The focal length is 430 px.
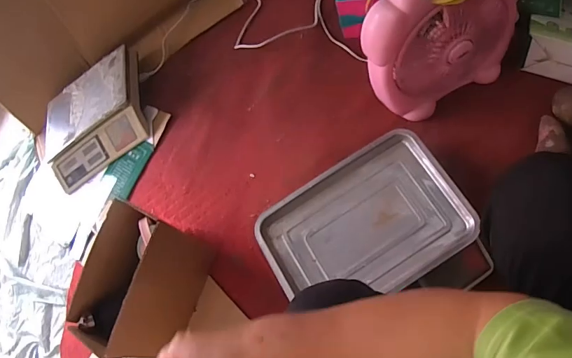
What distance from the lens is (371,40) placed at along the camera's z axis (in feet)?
2.283

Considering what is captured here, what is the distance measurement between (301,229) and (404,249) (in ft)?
0.618

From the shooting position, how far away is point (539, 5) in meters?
0.725

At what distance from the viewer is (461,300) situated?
0.267 meters

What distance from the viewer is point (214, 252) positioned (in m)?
0.919

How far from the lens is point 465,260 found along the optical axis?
2.202ft

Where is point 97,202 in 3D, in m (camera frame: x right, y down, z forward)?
(-0.528, 0.044, 1.108)

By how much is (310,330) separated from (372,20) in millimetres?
545

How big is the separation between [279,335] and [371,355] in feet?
0.232

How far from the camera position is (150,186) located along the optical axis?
105.2cm

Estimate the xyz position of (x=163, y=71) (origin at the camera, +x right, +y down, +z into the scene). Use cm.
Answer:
(-37.5, -31.5, 120.3)

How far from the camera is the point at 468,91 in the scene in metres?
0.898

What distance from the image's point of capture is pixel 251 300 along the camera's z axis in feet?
2.842

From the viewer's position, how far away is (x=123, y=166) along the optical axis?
1114 millimetres

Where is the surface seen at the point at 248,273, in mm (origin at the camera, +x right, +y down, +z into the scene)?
(-82, 190, 883)
